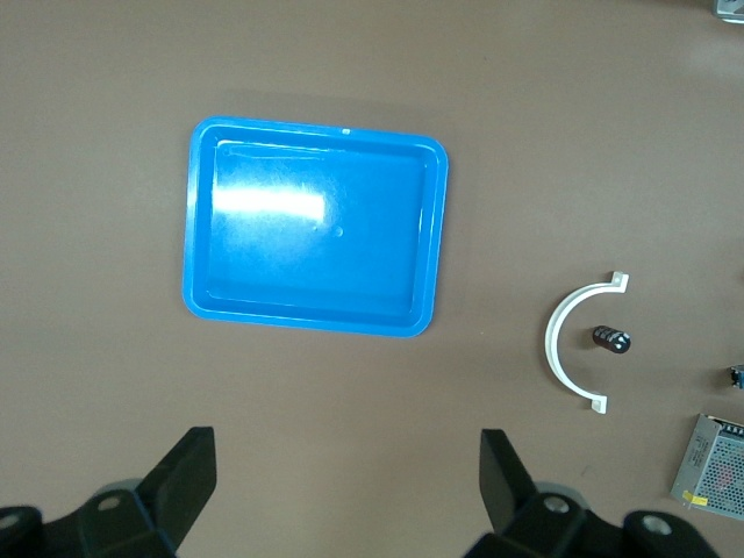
In this image, is the blue tray narrower than 20 cm?
A. No B. Yes
A
depth from camera for the white curved clip
A. 61 cm B. 33 cm
A
The blue tray — depth?
A. 11 cm B. 61 cm C. 35 cm D. 20 cm
B
